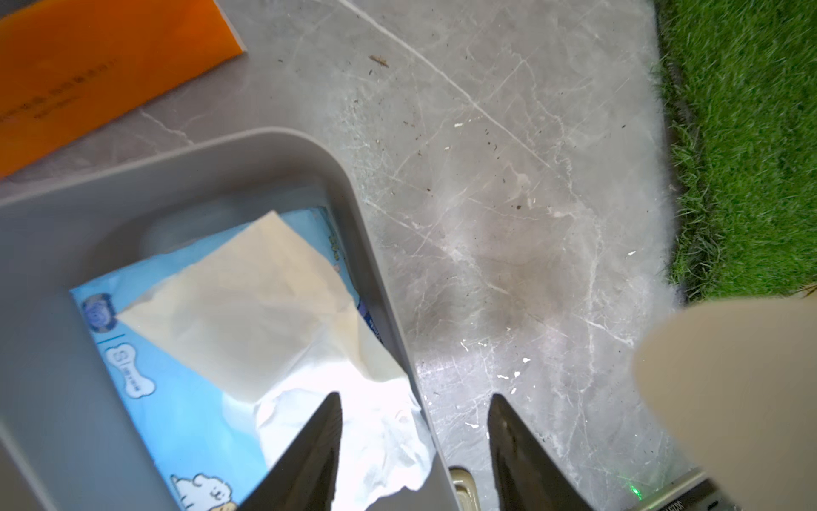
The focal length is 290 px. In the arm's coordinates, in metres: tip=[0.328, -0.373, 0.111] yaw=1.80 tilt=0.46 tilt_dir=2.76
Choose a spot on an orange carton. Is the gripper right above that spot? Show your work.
Orange carton: at (92, 57)
Where the gripper would land: (401, 387)
Error right in the picture ≈ -0.110 m
Error up in the picture ≈ 0.118 m
Picture right, in the arm's axes = (cos(yaw), sin(yaw)) = (cos(1.80), sin(1.80)) = (-0.227, 0.974)
Picture up, in the arm's axes = (-sin(yaw), cos(yaw)) = (-0.974, -0.227)
Move = error right × picture right + error up × picture up = -0.110 × (-0.227, 0.974) + 0.118 × (-0.974, -0.227) = (-0.090, -0.134) m
Target = tip + move = (0.328, -0.373) + (-0.090, -0.134) = (0.238, -0.507) m
Distance to move = √((-0.090)² + (-0.134)²) = 0.161 m
Lined up (within 0.02 m)? 0.161 ≥ 0.02, so no
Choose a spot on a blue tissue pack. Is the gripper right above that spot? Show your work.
Blue tissue pack: at (208, 458)
Where the gripper would land: (401, 387)
Error right in the picture ≈ -0.078 m
Error up in the picture ≈ -0.037 m
Picture right, in the arm's axes = (cos(yaw), sin(yaw)) = (cos(1.80), sin(1.80)) = (-0.227, 0.974)
Picture up, in the arm's axes = (-sin(yaw), cos(yaw)) = (-0.974, -0.227)
Move = error right × picture right + error up × picture up = -0.078 × (-0.227, 0.974) + (-0.037) × (-0.974, -0.227) = (0.054, -0.068) m
Target = tip + move = (0.328, -0.373) + (0.054, -0.068) = (0.382, -0.441) m
Distance to move = √(0.054² + (-0.068)²) = 0.087 m
Lined up (within 0.02 m)? 0.087 ≥ 0.02, so no
